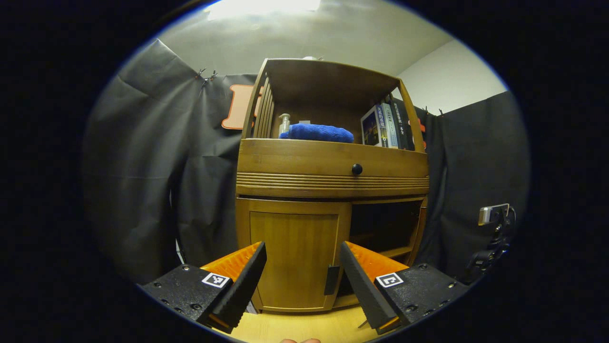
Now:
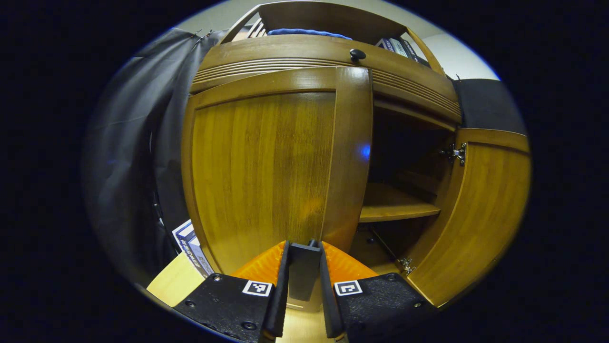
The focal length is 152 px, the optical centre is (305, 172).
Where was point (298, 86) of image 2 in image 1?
[324, 213]
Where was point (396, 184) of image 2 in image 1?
[383, 233]
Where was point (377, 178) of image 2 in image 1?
[368, 230]
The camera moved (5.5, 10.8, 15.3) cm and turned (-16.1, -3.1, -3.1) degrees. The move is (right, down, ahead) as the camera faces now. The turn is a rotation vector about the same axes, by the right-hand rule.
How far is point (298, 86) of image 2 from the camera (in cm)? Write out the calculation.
Same point in image 1: (324, 213)
Lens distortion: too large to triangulate
Depth: about 13.0 cm
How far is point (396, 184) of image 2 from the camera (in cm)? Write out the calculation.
Same point in image 1: (383, 233)
Lens distortion: too large to triangulate
Depth: about 42.6 cm
